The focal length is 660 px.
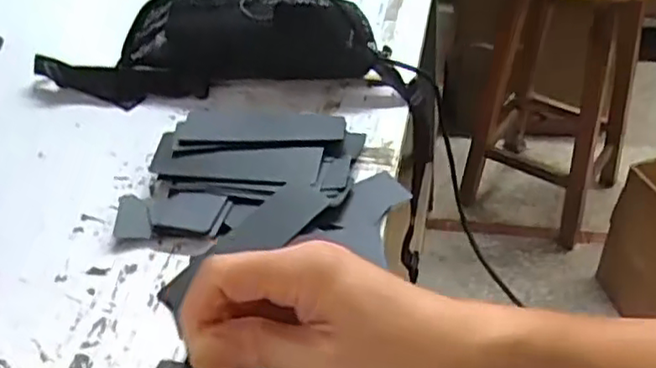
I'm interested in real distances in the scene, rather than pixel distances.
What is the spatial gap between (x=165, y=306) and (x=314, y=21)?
1.064 ft

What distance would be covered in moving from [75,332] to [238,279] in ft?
0.886

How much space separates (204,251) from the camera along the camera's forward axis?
54.8 centimetres

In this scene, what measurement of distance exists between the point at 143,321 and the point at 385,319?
0.906ft

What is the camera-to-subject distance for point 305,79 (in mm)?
723

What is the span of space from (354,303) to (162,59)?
21.59 inches

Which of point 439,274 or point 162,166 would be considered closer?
point 162,166

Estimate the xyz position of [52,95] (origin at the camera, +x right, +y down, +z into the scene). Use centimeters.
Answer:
(-30.5, -9.9, 73.9)

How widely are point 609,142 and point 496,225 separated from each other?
1.061ft

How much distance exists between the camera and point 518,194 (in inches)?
65.68

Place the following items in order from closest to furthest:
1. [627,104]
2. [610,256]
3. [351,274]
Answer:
[351,274] < [610,256] < [627,104]

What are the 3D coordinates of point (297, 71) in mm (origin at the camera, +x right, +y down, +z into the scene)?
(-33, -123, 722)

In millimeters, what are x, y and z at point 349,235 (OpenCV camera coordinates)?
(17, 41, 536)

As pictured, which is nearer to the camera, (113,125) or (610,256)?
(113,125)

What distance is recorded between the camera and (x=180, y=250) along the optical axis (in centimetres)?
55.1

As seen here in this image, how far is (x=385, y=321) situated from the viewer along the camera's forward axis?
0.914 ft

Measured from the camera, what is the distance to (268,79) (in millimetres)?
727

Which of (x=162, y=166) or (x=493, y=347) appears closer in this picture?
(x=493, y=347)

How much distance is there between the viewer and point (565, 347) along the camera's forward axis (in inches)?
12.70

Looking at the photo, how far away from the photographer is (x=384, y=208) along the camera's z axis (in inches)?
21.92

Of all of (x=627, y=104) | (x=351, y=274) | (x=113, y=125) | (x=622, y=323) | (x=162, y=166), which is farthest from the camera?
(x=627, y=104)

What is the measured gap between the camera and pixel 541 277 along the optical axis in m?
1.451

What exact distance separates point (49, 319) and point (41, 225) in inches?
4.15
